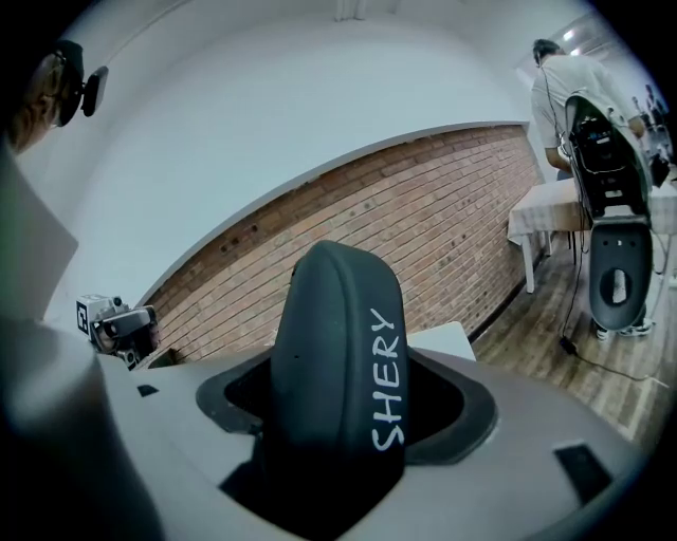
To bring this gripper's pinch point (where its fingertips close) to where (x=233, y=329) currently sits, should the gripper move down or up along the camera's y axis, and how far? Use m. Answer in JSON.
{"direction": "down", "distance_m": 0.269}

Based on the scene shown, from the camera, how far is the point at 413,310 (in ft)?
2.789

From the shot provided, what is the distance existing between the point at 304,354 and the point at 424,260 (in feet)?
2.989

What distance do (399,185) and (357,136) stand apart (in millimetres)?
331

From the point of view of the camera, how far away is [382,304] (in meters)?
0.082

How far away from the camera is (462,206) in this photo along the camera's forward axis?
0.815 meters

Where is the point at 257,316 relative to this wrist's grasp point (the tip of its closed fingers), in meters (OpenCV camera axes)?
(-0.409, 0.187, 0.660)

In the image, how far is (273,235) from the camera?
0.730m

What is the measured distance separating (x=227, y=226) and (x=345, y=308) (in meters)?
0.777

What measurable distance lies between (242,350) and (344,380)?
990mm

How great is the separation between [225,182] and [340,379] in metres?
0.799

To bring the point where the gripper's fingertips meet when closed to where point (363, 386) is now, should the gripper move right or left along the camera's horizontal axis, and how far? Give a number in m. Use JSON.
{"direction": "right", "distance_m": 0.017}

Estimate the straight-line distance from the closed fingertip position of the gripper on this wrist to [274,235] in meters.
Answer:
0.726

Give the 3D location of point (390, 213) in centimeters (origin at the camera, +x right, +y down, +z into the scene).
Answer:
(27.3, -29.1, 77.5)

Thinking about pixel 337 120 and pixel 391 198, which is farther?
pixel 391 198

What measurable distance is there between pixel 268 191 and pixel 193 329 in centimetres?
90.3

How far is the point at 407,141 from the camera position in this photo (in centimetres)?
73.7

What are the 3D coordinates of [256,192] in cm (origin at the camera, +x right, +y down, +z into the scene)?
(-32.7, -31.3, 56.9)

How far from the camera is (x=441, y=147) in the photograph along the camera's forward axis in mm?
761

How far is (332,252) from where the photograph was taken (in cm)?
9.6

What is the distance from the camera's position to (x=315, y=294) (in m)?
0.081

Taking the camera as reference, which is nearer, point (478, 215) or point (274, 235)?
point (274, 235)

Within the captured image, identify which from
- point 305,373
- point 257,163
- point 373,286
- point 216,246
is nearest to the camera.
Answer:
point 305,373

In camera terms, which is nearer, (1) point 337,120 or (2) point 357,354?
(2) point 357,354

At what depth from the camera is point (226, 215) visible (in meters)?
0.565

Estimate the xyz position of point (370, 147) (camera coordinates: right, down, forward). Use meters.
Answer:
(0.150, -0.563, 0.618)

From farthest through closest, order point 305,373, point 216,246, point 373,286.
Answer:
1. point 216,246
2. point 373,286
3. point 305,373
